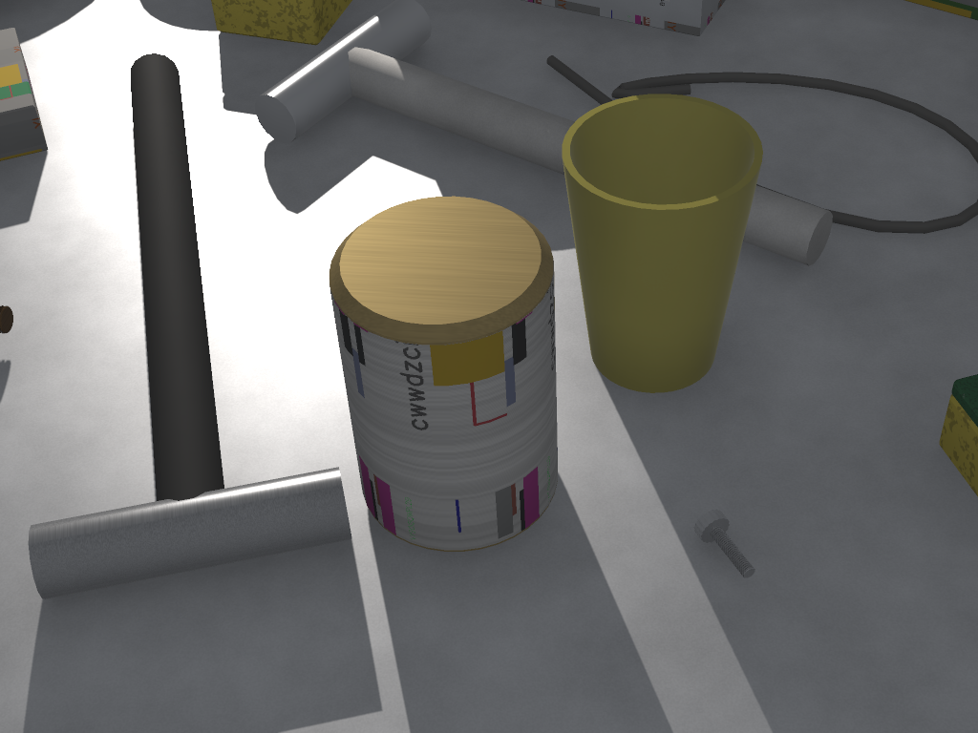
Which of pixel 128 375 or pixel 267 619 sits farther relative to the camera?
pixel 128 375

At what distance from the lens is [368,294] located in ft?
1.50

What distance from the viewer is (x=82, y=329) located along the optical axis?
2.028ft

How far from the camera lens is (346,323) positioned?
0.46 metres

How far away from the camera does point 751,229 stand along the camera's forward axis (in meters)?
0.62

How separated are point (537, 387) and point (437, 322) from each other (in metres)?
0.05

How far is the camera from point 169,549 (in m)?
0.50

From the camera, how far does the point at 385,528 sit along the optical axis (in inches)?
20.60

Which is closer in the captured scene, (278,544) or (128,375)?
(278,544)

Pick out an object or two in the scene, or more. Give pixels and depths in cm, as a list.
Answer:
- can [450,369]: 45.2 cm

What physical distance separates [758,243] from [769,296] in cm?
2.7

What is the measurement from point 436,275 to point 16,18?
46.6 centimetres

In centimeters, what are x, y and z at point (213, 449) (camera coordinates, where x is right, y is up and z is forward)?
(-10.3, -3.1, 53.6)

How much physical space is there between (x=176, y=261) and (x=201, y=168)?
106 millimetres

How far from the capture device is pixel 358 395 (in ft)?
1.58

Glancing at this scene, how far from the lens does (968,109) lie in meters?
0.71

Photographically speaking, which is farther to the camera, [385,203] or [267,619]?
[385,203]

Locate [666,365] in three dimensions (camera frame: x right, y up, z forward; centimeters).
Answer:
(6.9, 0.1, 56.1)
